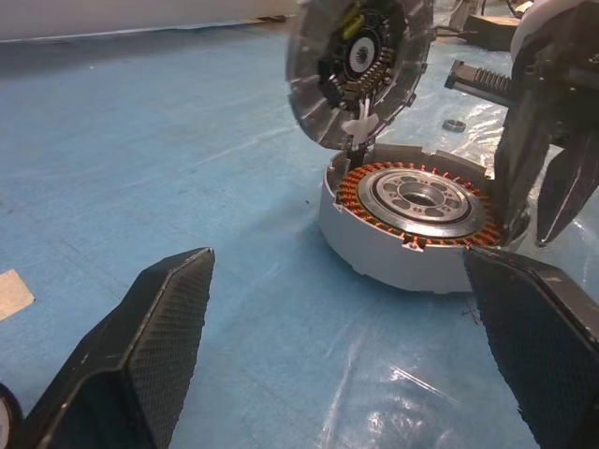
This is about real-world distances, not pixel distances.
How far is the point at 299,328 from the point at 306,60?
0.109 m

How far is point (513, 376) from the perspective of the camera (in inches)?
3.08

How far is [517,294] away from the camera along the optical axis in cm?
7.6

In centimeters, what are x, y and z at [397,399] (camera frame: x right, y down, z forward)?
(3.3, 5.8, 12.3)

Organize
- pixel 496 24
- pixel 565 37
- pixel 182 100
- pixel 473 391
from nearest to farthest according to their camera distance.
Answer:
pixel 473 391
pixel 565 37
pixel 182 100
pixel 496 24

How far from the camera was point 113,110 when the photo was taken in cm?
31.8

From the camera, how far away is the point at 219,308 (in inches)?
5.89

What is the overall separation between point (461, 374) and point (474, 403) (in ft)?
0.035

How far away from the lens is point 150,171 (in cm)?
23.6

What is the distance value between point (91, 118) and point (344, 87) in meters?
0.234

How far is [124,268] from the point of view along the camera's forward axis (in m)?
0.165

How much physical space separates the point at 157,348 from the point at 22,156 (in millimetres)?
248

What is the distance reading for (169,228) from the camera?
0.622 ft

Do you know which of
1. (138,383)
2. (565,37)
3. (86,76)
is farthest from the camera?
(86,76)

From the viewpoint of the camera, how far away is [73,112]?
308mm

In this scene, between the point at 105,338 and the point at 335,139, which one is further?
the point at 335,139

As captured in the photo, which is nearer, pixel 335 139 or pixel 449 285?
pixel 449 285

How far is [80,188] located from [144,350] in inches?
7.50

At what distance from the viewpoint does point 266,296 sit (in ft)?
0.514

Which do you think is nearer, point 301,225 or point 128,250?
point 128,250

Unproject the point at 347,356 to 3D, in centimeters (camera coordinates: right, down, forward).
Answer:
(1.7, 4.8, 13.5)

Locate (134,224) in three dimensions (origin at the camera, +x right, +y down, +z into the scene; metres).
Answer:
(-0.087, -0.002, 0.191)

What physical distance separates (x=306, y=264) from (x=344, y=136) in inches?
2.68
